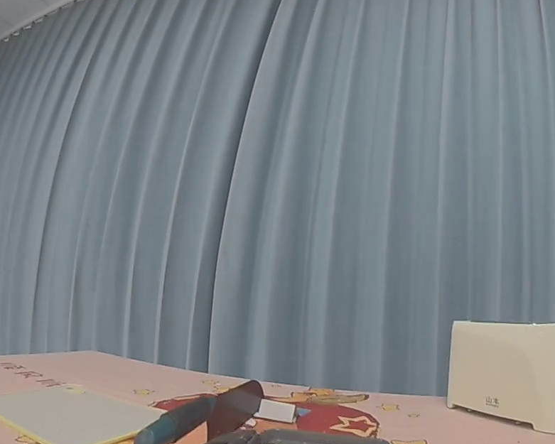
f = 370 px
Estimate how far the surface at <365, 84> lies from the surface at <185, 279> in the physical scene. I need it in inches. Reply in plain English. The vector from the surface at <185, 279> to the surface at <365, 84> has a length of 41 in.
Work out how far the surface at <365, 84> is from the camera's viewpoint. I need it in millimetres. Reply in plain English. The depth of the surface at <365, 84> is 1413 mm.
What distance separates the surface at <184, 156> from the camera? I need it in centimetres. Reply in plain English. In camera coordinates, the surface at <184, 156> has a depth of 164 cm.
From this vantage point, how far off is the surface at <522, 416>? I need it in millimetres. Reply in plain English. Along the camera's viewing axis, the surface at <522, 416> is 396 mm out.
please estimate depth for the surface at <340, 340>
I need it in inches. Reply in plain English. Along the camera's viewing axis, the surface at <340, 340> is 48 in out.
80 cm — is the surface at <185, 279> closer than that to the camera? no
